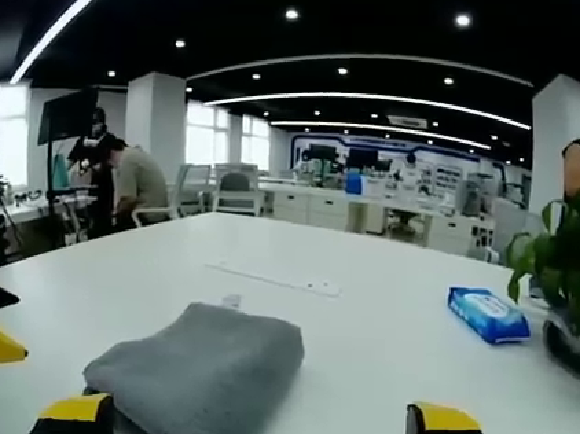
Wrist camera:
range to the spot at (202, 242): 79.4 cm
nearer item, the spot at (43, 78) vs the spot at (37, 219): the spot at (37, 219)
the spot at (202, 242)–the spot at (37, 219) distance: 175.4 cm
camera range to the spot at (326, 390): 25.9 cm
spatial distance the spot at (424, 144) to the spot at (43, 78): 710.9 cm
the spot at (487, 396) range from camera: 24.1 cm
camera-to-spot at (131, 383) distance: 18.0 cm
